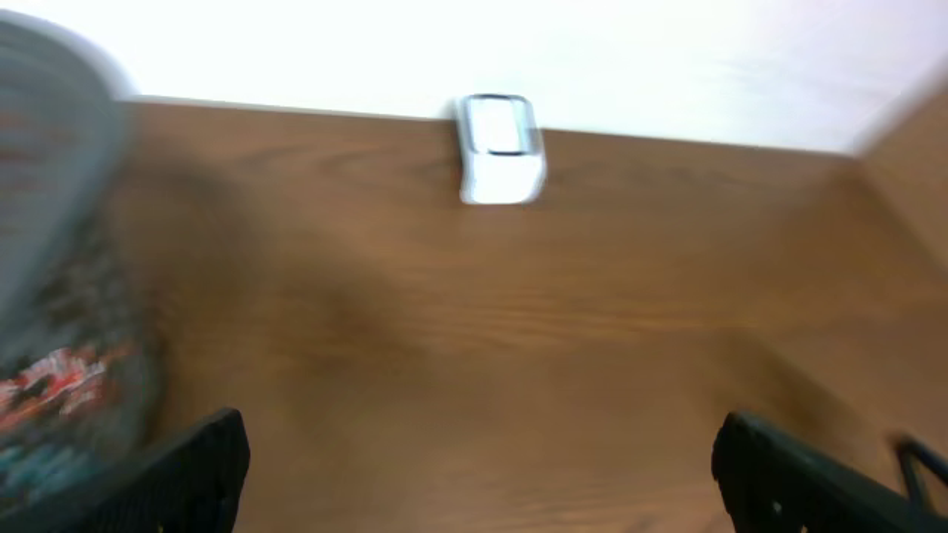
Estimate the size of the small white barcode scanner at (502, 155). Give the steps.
Real size ≈ 13.2 cm
Edge pixels: (500, 95), (504, 203)
Size in pixels = √((504 - 500)² + (203 - 95)²) = 108 px
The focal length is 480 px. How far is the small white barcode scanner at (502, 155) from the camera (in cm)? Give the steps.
Distance from the camera = focal length · real size / size in pixels = 480 · 13.2 / 108 = 58.7 cm
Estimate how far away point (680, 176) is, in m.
0.752
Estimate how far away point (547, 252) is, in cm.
58.9
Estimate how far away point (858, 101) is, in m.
0.833
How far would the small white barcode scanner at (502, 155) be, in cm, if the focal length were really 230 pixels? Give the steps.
Distance from the camera = focal length · real size / size in pixels = 230 · 13.2 / 108 = 28.1 cm
